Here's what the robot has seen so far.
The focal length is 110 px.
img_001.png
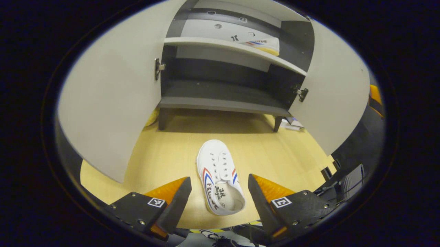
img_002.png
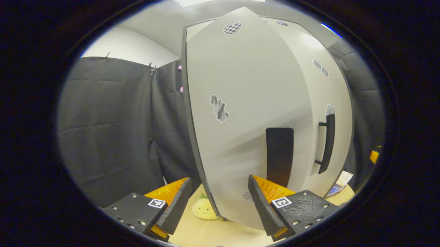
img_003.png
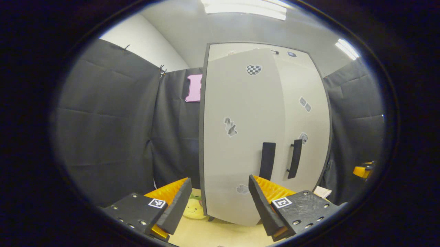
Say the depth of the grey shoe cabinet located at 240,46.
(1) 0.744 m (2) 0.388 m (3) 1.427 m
(2)
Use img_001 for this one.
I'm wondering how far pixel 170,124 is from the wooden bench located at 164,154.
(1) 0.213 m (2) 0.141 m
(2)
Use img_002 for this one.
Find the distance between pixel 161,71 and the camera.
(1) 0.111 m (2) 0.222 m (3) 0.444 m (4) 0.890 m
(4)
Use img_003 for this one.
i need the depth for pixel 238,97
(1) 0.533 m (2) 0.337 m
(2)
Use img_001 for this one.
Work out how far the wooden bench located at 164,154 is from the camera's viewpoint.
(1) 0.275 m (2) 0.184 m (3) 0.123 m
(1)
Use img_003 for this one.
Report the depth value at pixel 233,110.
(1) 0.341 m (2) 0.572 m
(1)
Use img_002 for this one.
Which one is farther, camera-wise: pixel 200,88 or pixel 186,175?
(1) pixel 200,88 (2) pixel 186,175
(2)
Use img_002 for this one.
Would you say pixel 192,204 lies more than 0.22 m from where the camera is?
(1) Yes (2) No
(1)
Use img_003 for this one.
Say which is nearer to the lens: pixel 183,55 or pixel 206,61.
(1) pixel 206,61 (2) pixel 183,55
(1)
